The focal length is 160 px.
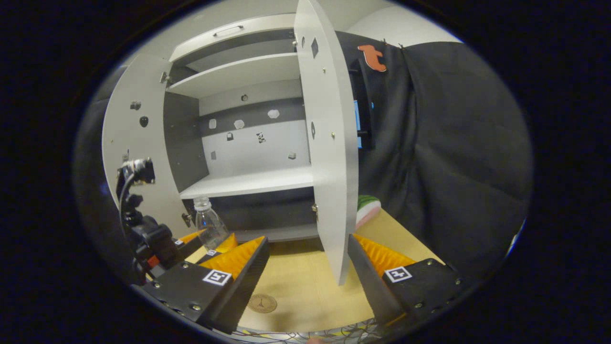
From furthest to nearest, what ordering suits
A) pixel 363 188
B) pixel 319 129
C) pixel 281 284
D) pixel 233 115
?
pixel 363 188, pixel 233 115, pixel 281 284, pixel 319 129

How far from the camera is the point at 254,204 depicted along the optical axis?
0.743 meters

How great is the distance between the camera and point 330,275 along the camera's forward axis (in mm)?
424

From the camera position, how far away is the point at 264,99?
60.9cm

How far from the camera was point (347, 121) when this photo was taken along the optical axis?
146 millimetres

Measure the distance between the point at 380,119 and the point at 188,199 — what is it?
41.40 inches

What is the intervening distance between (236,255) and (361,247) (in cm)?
10.7

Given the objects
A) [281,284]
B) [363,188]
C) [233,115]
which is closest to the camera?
[281,284]

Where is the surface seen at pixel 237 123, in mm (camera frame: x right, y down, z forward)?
(-323, -279, 623)

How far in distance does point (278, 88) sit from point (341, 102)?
623 mm

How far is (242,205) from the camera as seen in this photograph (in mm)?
736

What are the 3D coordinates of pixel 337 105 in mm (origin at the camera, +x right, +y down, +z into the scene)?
(34, -87, 148)

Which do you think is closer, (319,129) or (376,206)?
(319,129)

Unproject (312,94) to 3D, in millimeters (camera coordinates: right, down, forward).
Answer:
(12, -179, 260)

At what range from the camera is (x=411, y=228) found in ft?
3.188

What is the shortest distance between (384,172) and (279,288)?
877 millimetres

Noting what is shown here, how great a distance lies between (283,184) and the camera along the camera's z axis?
0.451 metres

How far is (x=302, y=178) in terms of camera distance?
48.6cm

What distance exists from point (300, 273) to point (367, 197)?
470 mm

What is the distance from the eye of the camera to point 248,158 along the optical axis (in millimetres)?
680

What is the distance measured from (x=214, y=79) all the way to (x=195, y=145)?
13.69 inches

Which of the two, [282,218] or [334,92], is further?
[282,218]
